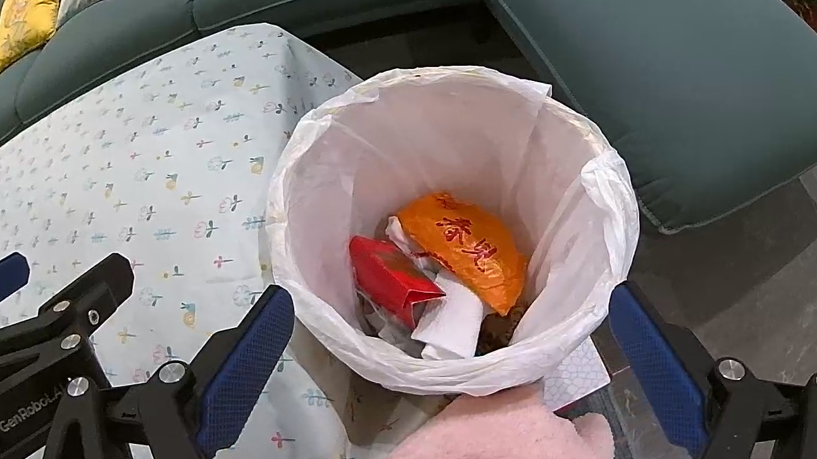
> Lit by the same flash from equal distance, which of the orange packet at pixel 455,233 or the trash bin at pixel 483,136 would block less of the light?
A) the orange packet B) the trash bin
A) the orange packet
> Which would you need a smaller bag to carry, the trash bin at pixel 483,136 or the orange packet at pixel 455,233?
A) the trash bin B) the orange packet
B) the orange packet
